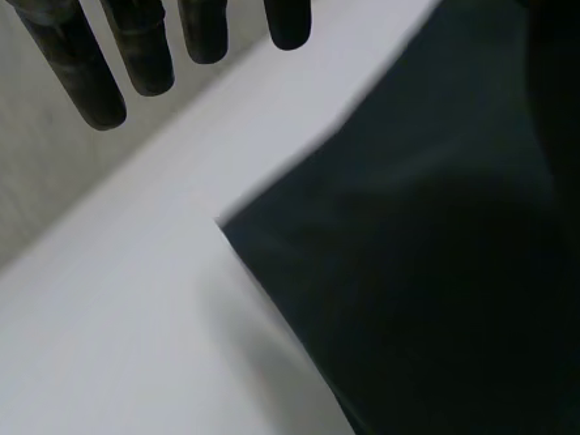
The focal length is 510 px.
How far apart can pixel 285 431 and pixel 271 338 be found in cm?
5.3

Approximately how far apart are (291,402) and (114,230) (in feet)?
1.124

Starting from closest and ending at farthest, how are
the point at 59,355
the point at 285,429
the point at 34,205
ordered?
1. the point at 285,429
2. the point at 59,355
3. the point at 34,205

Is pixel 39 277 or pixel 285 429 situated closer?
pixel 285 429

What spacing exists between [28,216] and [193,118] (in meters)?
0.240

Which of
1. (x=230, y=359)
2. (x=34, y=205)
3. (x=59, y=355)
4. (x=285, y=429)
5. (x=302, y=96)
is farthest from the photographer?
(x=34, y=205)

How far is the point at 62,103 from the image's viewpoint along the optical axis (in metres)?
0.626

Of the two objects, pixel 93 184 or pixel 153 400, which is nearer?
pixel 153 400

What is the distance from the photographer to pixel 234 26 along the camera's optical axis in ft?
2.284

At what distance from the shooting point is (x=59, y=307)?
1.423ft

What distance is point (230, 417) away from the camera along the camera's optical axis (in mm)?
217

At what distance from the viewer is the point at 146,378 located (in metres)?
0.277

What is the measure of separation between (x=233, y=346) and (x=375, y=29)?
34.0 cm

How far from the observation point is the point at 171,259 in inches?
14.54

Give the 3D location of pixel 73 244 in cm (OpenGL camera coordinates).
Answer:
(-22.7, -2.9, -54.3)

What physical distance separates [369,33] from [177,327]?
0.325 metres

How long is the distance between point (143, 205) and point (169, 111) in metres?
0.226

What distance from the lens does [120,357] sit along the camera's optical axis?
310mm

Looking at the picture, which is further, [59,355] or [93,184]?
[93,184]

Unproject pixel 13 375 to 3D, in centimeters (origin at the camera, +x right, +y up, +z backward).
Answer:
(-20.9, -12.0, -38.6)

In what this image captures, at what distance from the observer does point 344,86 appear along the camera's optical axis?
417 mm

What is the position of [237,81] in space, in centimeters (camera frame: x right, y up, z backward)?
(-6.4, 16.4, -63.3)

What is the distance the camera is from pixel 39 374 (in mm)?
360
